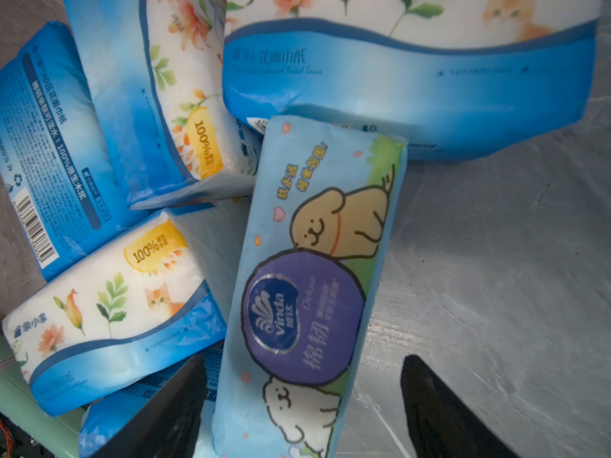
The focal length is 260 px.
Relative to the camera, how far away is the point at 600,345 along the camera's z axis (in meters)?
0.16

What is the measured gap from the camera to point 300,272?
0.09 meters

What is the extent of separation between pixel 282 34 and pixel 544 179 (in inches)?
6.97

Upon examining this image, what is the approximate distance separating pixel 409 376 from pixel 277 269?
0.06 m

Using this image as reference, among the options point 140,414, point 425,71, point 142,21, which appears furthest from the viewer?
point 142,21

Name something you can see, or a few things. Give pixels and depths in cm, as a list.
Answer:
- pale-blue Vinda pack (303, 278): 9.4 cm
- desk (541, 278): 16.7 cm

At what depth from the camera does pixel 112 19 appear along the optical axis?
4.58 inches

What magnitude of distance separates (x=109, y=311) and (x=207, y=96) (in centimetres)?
11.0

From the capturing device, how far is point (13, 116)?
0.16m

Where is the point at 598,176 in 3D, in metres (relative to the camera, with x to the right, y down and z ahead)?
(0.178, -0.030, 0.156)

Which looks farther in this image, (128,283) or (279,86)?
(128,283)

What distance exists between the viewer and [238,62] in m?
0.10

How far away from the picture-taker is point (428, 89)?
9.1 cm

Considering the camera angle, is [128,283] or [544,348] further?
[544,348]

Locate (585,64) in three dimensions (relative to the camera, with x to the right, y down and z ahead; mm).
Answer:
(89, -49, 81)

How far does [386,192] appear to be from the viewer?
8.7cm

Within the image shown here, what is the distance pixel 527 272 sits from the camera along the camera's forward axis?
0.17 metres

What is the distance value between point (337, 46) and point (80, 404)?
21.5 centimetres
